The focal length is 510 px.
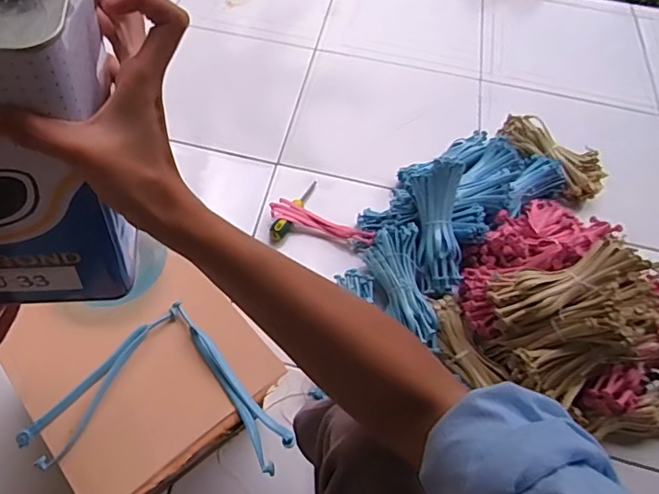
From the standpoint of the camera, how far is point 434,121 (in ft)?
4.417

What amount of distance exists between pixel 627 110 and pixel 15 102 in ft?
4.283

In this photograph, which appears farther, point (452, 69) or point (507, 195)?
point (452, 69)

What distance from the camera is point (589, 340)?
0.741 metres

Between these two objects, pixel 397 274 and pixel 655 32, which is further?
pixel 655 32

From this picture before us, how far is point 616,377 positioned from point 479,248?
0.824 ft

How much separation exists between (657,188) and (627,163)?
99 mm

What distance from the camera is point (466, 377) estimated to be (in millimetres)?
810

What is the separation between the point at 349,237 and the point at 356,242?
1.6 cm

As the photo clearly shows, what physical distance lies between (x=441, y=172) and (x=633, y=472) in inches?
19.32

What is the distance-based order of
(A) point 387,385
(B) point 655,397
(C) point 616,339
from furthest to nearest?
(B) point 655,397 → (C) point 616,339 → (A) point 387,385

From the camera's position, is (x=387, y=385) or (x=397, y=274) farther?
(x=397, y=274)

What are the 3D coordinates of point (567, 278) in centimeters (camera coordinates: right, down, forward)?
(31.3, 3.9, 77.1)

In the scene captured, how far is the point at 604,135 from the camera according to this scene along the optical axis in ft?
4.469

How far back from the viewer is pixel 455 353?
0.825 meters

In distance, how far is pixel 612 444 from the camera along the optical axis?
822 millimetres

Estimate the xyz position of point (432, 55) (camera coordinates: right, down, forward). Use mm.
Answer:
(245, -483, 1313)

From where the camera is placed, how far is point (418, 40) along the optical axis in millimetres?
1340

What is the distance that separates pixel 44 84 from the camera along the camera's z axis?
19.9 cm

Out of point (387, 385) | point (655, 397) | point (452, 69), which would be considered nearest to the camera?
point (387, 385)

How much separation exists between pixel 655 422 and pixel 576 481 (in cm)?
64.7

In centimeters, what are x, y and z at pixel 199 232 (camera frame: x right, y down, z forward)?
(-7.5, -0.9, 28.3)

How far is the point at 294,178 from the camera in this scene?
3.231 feet
